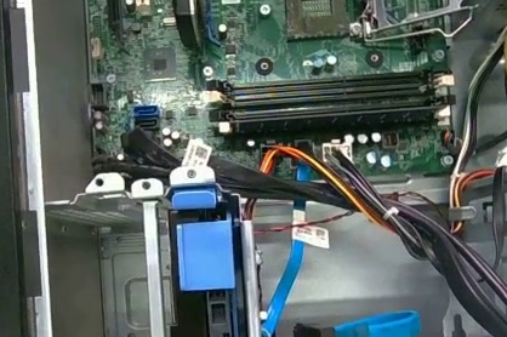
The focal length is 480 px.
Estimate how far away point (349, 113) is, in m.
0.31
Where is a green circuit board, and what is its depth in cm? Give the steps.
Pixel: (143, 66)
Endpoints: (91, 60), (446, 60)
Span in pixels = 446 - 91 = 355 px
Actual span: about 24.4 cm
Distance from the camera = focal length * actual span / span in pixels = 480 * 24.4 / 355 = 33.0 cm
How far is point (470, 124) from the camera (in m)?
0.32
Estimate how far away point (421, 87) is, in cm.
31.9
